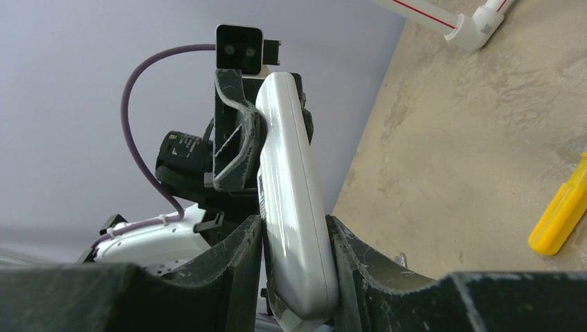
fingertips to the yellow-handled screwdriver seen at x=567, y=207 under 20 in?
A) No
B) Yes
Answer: B
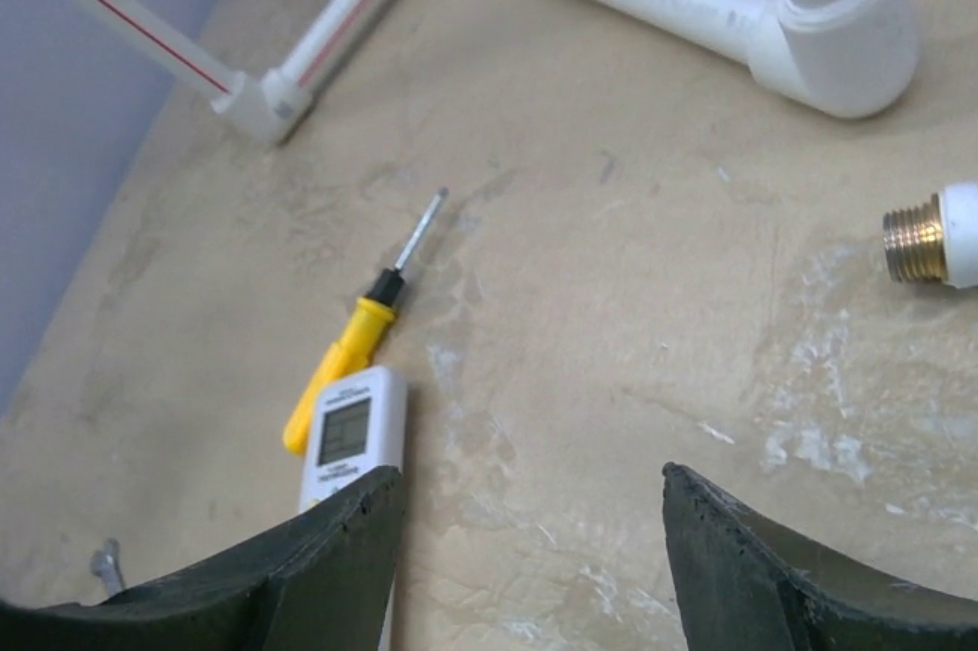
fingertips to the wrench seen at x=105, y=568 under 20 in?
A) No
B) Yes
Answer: B
